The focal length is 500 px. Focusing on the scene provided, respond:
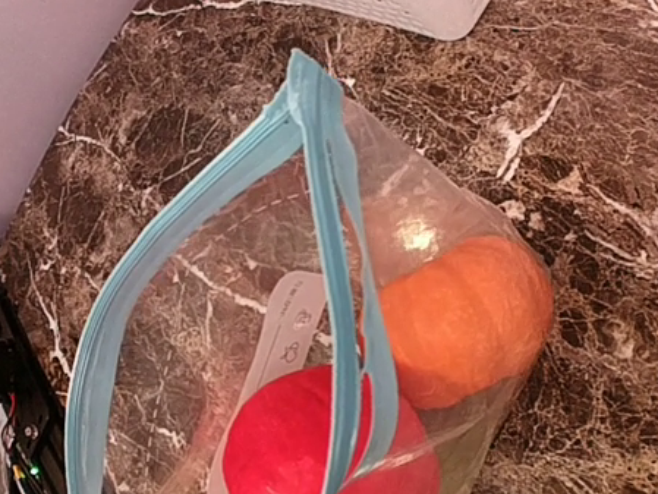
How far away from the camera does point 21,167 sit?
553 millimetres

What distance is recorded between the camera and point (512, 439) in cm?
22.5

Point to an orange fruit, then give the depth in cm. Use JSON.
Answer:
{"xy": [465, 318], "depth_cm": 18.3}

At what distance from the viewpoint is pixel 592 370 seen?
215mm

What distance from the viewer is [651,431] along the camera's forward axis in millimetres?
193

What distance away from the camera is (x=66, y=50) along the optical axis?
1.686 ft

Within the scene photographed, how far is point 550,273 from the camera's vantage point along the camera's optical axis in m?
0.237

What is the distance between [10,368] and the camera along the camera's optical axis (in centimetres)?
42.7

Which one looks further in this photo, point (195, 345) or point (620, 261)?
point (195, 345)

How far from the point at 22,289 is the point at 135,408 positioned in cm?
24.3

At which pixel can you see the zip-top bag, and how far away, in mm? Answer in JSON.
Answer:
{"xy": [194, 326], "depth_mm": 337}

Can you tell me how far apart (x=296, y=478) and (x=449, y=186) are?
0.186 m

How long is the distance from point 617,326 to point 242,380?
0.723 feet

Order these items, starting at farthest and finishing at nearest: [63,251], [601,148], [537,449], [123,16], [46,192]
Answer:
[123,16], [46,192], [63,251], [601,148], [537,449]

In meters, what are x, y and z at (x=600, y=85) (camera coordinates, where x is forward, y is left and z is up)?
(0.246, -0.153, 0.092)

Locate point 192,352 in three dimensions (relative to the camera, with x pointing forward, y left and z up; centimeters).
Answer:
(33.2, 9.4, -7.2)

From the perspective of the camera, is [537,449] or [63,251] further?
[63,251]

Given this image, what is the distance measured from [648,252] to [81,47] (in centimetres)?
60.2

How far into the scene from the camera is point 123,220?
410mm
